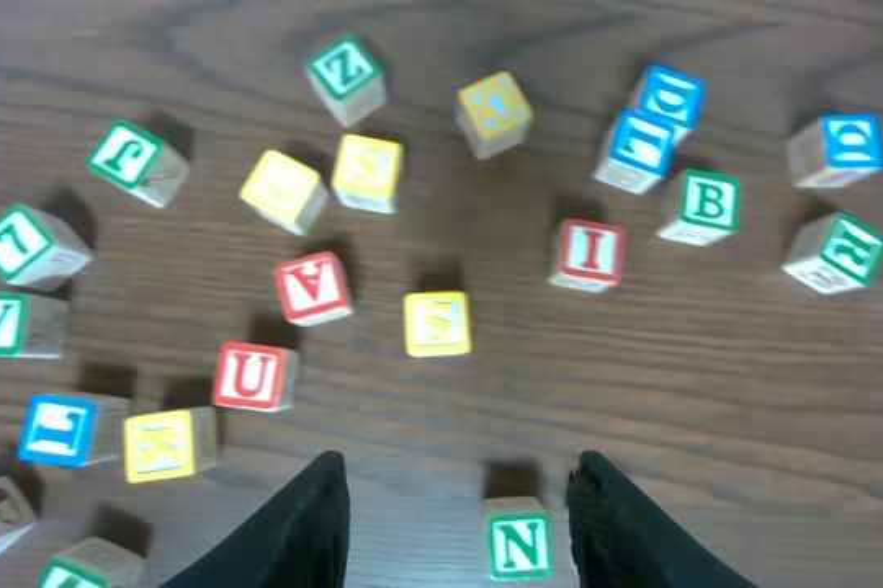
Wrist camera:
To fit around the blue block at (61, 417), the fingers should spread 0.03 metres.
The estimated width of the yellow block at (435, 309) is 0.03 metres.
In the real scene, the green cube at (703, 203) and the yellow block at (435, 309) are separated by 0.15 metres, point to point.
